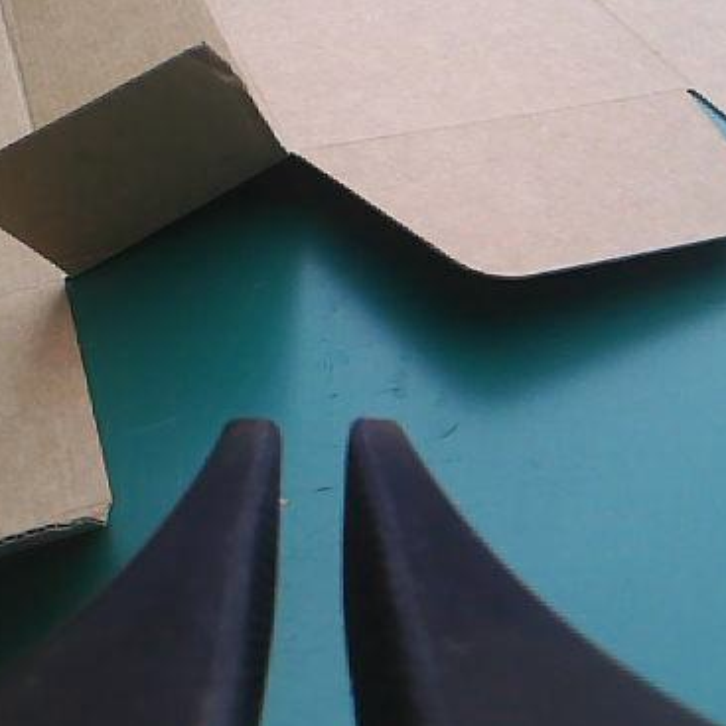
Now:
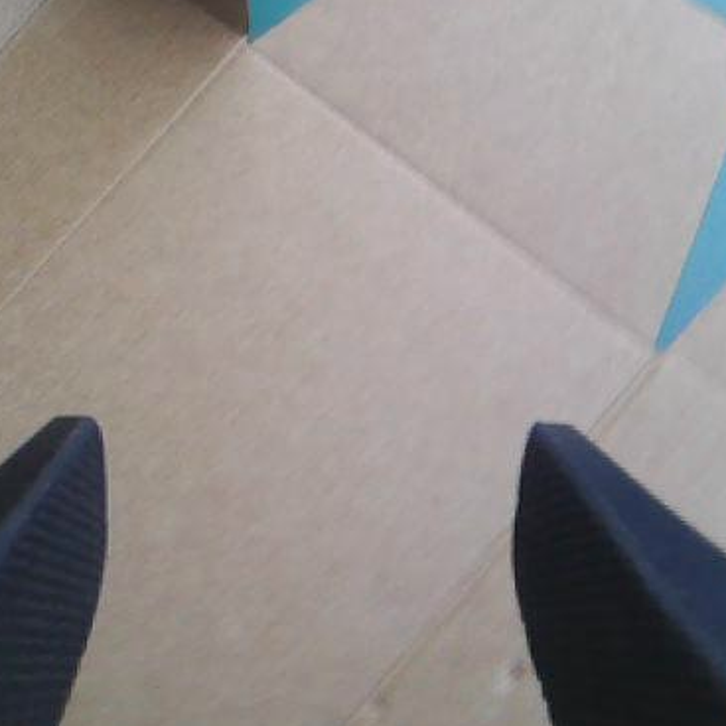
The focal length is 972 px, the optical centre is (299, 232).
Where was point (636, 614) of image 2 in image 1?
on the gripper
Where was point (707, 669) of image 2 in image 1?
on the gripper
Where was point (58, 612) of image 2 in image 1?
on the gripper
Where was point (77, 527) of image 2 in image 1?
on the gripper
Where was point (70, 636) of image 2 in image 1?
on the gripper
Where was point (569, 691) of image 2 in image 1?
on the gripper
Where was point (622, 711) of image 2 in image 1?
on the gripper
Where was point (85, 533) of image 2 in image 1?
on the gripper
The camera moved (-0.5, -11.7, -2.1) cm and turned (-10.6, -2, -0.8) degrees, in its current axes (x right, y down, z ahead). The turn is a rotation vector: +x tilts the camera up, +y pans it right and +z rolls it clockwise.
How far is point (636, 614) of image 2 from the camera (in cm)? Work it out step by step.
In image 1: it moves with the camera, so can't triangulate
Depth by eye ≈ 8.5 cm
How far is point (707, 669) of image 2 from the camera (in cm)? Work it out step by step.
In image 1: it moves with the camera, so can't triangulate
Depth by eye ≈ 7.1 cm
